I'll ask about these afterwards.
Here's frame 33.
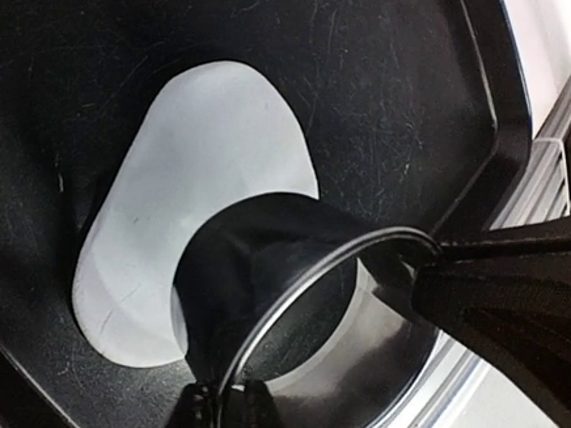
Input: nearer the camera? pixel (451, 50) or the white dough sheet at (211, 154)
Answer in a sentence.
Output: The white dough sheet at (211, 154) is closest.
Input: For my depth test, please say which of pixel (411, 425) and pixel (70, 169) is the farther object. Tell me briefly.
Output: Pixel (411, 425), I'd say.
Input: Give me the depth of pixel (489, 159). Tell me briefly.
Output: Estimated at 29.5cm.
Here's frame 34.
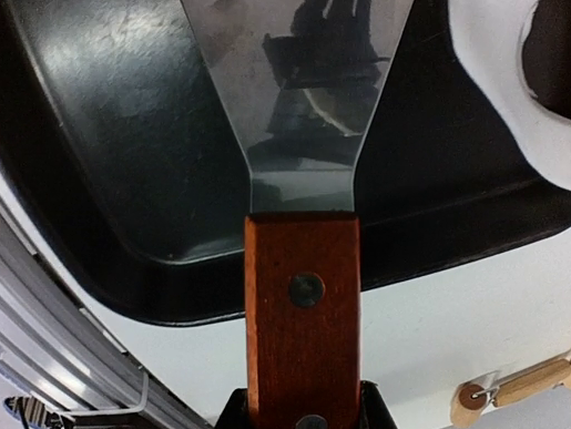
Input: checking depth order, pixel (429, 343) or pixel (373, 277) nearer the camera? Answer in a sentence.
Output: I'd say pixel (373, 277).
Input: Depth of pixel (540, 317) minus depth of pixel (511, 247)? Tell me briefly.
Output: Roughly 9.4cm farther from the camera.
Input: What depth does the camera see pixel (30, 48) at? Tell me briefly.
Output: Around 10.0cm.
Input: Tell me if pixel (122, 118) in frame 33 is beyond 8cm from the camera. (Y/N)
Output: Y.
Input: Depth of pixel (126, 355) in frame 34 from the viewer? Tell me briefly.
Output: 22.5cm from the camera.
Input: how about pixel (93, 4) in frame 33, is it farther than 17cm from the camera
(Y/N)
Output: N.
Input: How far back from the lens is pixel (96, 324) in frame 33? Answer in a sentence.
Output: The camera is 13.5cm from pixel (96, 324) in frame 33.
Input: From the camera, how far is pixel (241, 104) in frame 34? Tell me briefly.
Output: Maybe 8.2cm.
